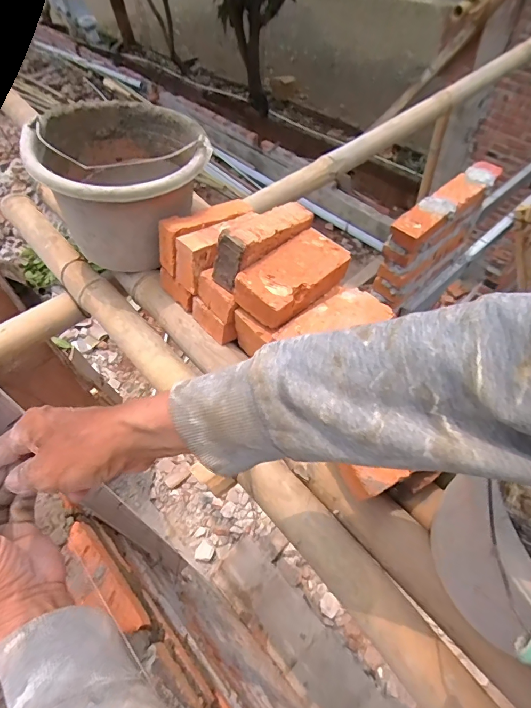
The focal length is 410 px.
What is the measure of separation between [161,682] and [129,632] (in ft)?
0.186

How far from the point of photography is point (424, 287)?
4.452ft

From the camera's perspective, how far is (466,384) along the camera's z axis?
0.652 feet

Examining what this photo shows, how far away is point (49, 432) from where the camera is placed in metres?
0.303

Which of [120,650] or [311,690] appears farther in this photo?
[311,690]

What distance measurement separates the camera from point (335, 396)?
0.229m

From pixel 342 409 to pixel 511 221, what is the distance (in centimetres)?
162.8

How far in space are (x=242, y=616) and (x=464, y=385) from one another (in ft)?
9.105

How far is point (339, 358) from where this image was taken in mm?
230

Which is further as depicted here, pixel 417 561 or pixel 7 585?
pixel 417 561

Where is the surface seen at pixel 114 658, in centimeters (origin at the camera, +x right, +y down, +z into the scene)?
(-10.6, 21.4, 28.5)

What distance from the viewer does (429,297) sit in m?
1.388

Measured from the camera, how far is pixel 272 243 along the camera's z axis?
554 mm

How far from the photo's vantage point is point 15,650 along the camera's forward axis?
10.84 inches

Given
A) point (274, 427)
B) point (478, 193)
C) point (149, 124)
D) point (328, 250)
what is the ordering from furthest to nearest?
point (478, 193), point (149, 124), point (328, 250), point (274, 427)

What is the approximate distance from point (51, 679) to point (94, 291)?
1.862 feet

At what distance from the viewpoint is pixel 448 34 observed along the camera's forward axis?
1987mm

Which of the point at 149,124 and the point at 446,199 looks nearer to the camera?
the point at 149,124

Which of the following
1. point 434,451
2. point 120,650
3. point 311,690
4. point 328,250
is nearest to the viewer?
point 434,451

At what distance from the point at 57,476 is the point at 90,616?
117mm

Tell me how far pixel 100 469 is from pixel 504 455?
25.8 cm

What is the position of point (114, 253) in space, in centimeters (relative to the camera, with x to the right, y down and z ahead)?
(-24.5, -16.3, 66.0)

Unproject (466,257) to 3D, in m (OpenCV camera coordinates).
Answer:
(0.685, -0.330, 1.387)
